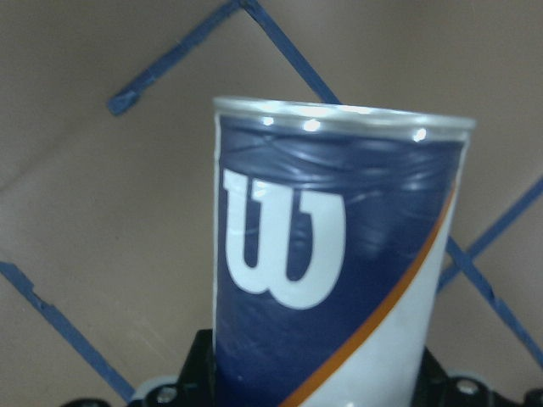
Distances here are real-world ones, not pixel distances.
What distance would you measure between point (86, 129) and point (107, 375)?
167mm

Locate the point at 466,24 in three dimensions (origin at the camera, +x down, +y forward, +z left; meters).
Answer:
(-0.130, 0.287, -0.139)

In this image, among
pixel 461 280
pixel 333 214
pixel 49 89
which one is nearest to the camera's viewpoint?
pixel 333 214

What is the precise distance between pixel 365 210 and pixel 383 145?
1.8 centimetres

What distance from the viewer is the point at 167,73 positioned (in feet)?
0.87

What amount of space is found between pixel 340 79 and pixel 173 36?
0.12 meters

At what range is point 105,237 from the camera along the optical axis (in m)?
0.26

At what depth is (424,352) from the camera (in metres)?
0.13

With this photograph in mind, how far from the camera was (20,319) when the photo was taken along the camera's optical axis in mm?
259

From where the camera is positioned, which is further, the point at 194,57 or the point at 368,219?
the point at 194,57

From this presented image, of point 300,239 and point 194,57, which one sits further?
point 194,57

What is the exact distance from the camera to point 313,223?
0.332ft

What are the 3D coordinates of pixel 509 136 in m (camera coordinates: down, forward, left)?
(-0.048, 0.294, -0.175)

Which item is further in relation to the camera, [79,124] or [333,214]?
[79,124]

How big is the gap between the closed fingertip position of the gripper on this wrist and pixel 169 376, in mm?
153

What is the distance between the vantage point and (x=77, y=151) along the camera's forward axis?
0.26 metres

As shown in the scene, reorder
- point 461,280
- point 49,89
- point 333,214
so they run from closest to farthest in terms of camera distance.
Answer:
point 333,214 → point 49,89 → point 461,280

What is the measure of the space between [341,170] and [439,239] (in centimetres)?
14.4

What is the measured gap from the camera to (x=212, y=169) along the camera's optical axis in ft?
0.89

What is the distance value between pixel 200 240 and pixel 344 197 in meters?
0.19

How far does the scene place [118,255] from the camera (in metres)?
0.27

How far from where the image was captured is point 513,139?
0.965 ft

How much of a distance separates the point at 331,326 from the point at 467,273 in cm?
23.1

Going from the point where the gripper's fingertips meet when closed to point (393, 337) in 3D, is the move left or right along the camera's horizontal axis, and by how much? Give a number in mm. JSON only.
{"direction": "right", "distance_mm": 21}

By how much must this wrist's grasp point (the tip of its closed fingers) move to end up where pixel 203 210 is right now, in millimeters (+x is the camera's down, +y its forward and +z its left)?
(-53, 110, 61)

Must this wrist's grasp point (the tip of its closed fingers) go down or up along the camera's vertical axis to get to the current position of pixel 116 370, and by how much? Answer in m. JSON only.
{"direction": "down", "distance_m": 0.056}

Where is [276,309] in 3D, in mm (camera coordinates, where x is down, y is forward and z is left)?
(29, 106, 0)
